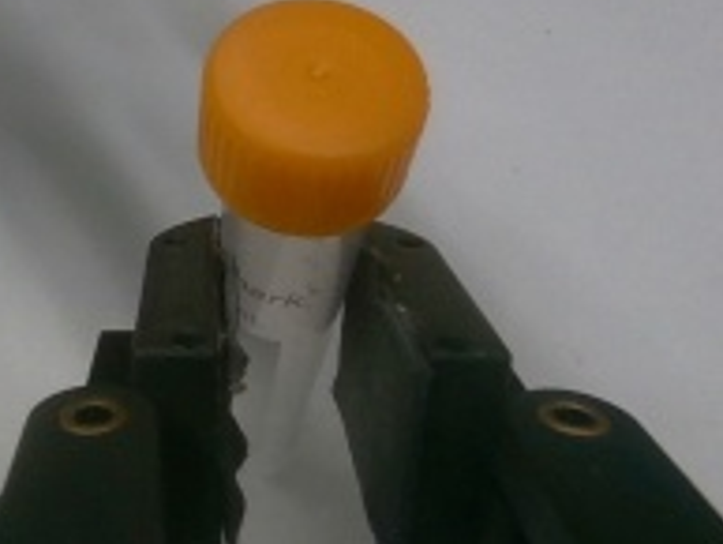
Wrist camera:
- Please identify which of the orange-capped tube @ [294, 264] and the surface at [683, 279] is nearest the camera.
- the orange-capped tube @ [294, 264]
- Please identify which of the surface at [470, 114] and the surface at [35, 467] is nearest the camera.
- the surface at [35, 467]
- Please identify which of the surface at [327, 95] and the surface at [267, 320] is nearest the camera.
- the surface at [327, 95]
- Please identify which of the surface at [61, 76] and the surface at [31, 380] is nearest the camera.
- the surface at [31, 380]
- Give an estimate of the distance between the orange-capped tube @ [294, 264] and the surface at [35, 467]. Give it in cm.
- ~3.5 centimeters
